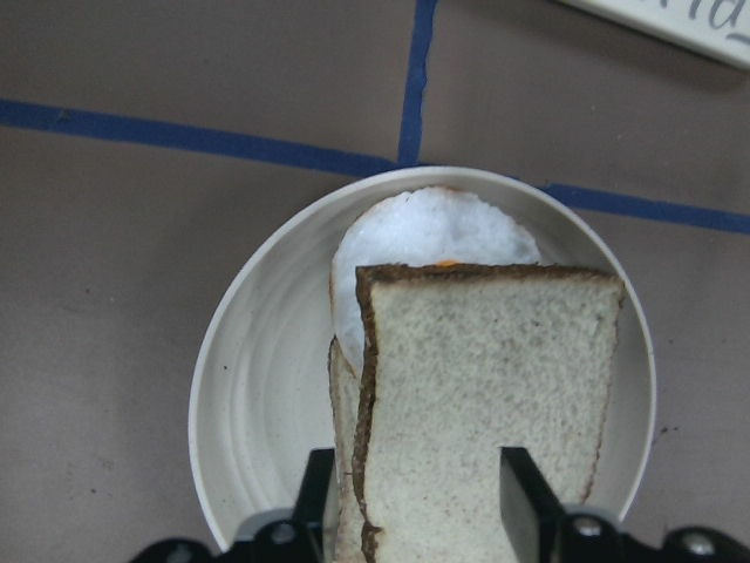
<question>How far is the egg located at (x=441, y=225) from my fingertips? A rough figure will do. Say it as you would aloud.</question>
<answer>four inches</answer>
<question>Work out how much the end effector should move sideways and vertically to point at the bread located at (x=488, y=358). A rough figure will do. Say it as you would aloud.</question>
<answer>right one inch, up one inch</answer>
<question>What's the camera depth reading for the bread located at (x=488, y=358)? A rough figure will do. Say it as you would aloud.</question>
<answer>eight inches</answer>
